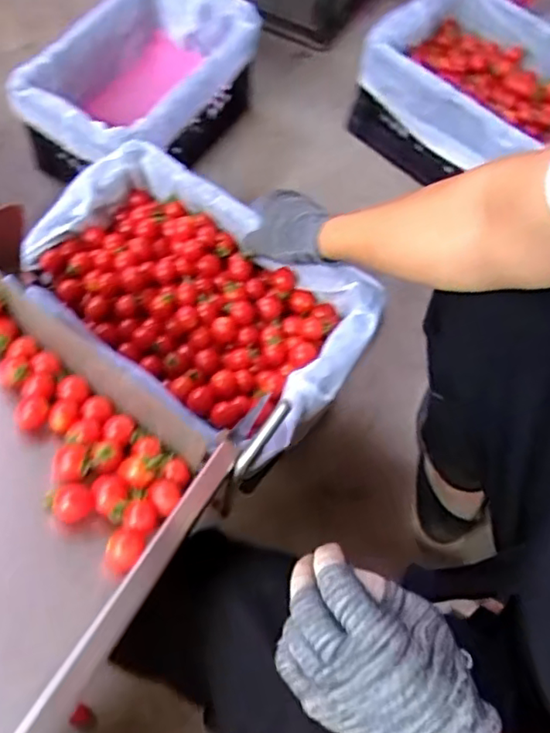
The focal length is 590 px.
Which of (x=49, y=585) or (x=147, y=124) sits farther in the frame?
(x=147, y=124)

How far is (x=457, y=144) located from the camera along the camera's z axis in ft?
3.229

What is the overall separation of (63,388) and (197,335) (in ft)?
0.650

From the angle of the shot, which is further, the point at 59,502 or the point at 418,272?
the point at 418,272

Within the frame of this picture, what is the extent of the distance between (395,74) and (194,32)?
36.0 centimetres

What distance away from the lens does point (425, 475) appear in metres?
0.798

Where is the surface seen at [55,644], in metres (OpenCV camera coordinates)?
(-0.150, 0.190, 0.367)

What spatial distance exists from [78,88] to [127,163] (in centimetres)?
46.8

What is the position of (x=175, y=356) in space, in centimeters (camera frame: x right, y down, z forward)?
(-11.4, -0.9, 63.8)

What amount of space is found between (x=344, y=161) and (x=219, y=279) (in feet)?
1.833

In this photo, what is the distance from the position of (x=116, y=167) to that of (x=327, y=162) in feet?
1.780

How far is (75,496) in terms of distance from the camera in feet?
1.362

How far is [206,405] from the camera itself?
1.957ft

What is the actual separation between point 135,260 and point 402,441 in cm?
49.4

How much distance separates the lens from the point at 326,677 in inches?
12.05

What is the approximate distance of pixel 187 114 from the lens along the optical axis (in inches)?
38.90

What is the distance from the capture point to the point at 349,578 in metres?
0.318

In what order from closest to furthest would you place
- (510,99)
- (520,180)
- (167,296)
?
(520,180) → (167,296) → (510,99)

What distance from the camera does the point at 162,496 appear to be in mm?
444

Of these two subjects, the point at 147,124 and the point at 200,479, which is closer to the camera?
the point at 200,479

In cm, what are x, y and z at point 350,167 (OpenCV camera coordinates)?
(12.0, -35.5, 114.1)

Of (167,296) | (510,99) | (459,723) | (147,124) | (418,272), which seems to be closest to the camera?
(459,723)

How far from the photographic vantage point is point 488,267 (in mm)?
478
